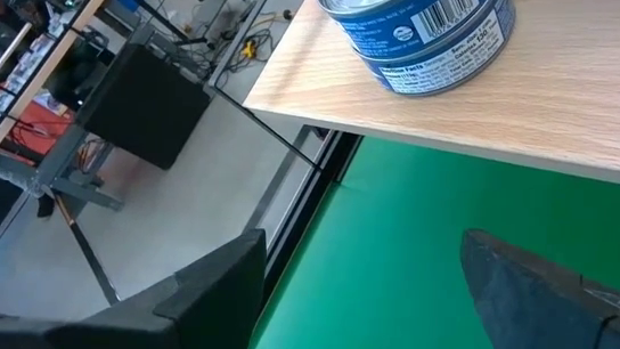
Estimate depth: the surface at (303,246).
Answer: Depth: 0.40 m.
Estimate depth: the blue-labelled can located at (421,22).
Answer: Depth: 0.16 m.
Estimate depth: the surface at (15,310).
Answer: Depth: 3.07 m.
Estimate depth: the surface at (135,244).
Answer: Depth: 2.39 m.
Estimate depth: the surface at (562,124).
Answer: Depth: 0.15 m.
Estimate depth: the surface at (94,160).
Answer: Depth: 2.67 m.
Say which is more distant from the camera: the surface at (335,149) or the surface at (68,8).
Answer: The surface at (68,8), it's more distant.
